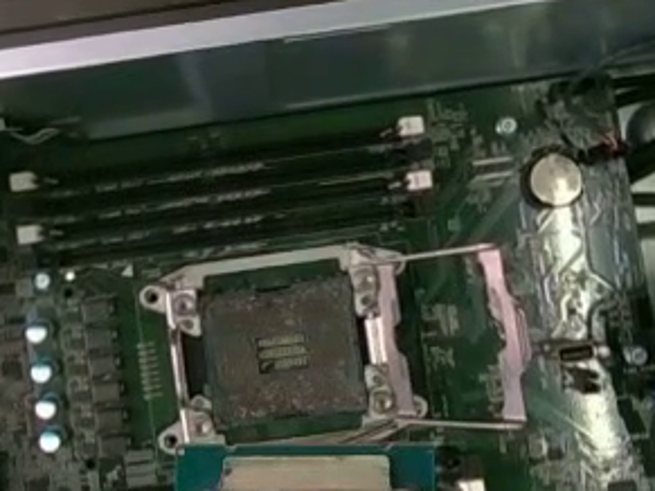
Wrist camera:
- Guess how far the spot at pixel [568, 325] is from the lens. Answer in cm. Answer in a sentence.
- The spot at pixel [568, 325] lies at roughly 35.3 cm from the camera.
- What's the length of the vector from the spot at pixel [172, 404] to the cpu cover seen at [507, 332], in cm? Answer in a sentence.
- The segment joining the spot at pixel [172, 404] and the cpu cover seen at [507, 332] has a length of 13.0 cm.
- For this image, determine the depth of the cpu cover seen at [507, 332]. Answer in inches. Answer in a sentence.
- From the lens, the cpu cover seen at [507, 332] is about 13.6 in away.
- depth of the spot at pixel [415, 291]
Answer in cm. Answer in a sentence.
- The spot at pixel [415, 291] lies at roughly 35.0 cm from the camera.
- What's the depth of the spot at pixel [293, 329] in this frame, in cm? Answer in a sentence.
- The spot at pixel [293, 329] is at a depth of 34.4 cm.
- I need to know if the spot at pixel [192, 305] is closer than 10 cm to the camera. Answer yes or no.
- No.
